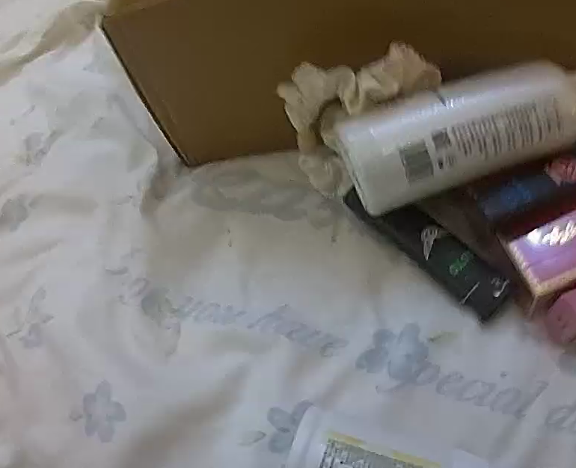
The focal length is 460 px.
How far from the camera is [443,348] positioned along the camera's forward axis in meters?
0.155

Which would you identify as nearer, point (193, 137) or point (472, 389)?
point (472, 389)

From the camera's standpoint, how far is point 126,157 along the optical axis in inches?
9.22

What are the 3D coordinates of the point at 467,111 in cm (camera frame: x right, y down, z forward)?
(5.9, -4.5, 15.0)

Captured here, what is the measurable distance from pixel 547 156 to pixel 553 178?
10mm

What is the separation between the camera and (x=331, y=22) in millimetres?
156

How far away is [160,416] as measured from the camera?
15.9 cm

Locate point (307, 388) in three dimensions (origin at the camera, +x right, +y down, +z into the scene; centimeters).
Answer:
(0.6, 5.4, 15.6)

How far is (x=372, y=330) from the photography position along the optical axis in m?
0.164

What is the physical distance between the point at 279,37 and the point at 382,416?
0.142m

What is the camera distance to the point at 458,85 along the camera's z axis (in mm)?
157

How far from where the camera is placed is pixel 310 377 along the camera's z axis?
158 millimetres

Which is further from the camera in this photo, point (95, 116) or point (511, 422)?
point (95, 116)

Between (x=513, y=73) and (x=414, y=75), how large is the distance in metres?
0.040

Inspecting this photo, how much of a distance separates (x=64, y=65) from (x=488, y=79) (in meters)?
0.309

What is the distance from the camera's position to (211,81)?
182 millimetres

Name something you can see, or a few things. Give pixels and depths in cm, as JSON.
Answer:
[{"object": "bed", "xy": [7, 292], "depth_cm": 20.9}]

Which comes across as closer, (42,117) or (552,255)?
(552,255)
